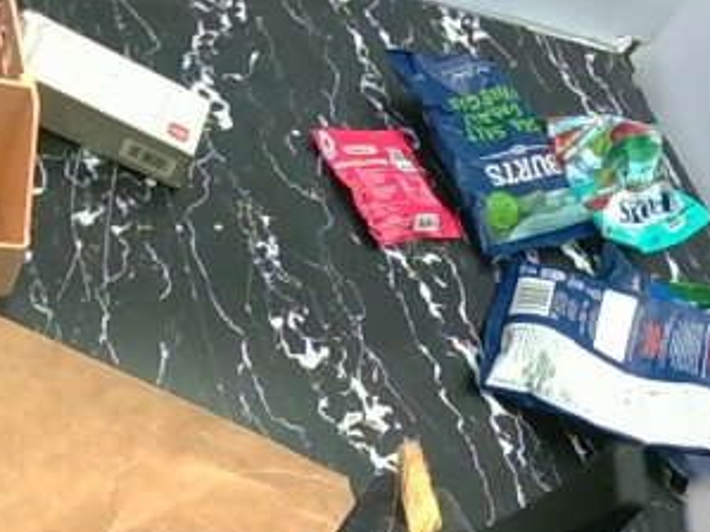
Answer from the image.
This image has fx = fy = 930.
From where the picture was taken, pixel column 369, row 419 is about 56 cm away.
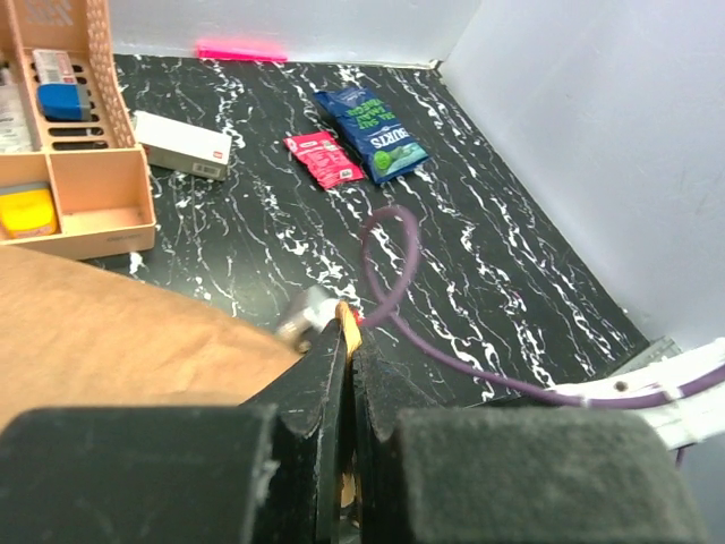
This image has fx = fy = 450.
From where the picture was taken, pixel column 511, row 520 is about 3 cm away.
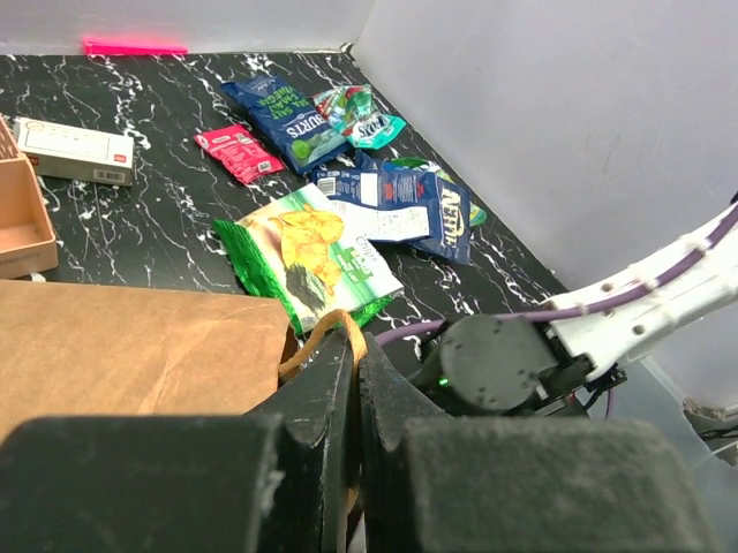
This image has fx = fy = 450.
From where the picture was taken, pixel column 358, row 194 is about 66 cm away.
